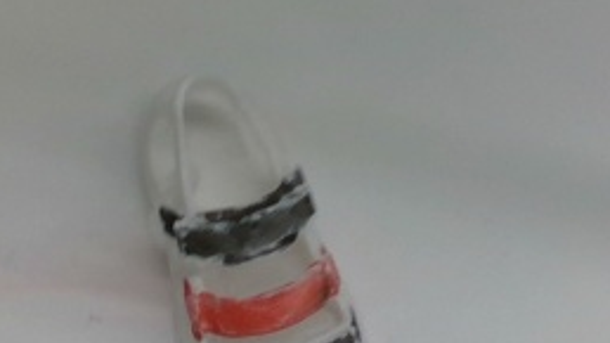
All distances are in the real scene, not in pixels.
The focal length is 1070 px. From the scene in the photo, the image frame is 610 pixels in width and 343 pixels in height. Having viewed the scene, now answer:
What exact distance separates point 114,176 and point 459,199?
0.120 metres

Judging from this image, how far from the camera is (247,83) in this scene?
38.2 cm

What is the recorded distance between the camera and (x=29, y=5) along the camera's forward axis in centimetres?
38.4

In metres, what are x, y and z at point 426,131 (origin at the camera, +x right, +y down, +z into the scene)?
(0.044, -0.015, 0.384)

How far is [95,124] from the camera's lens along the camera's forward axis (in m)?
0.371

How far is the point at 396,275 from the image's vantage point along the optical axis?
36.5 cm

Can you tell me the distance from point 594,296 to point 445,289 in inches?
2.10

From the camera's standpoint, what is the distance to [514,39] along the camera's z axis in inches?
15.75

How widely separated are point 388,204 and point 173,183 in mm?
75

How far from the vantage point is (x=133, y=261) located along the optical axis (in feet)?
1.170

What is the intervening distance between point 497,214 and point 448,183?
2.1 cm

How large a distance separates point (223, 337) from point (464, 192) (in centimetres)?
11.0

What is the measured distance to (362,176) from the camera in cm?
37.5

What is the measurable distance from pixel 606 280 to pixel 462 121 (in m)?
0.076

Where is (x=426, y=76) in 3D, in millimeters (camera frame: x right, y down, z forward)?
(45, -35, 391)

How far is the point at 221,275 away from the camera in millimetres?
311

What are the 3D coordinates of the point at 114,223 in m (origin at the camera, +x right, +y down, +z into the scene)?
(-0.064, 0.018, 0.360)

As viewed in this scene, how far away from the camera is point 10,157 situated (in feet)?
1.196
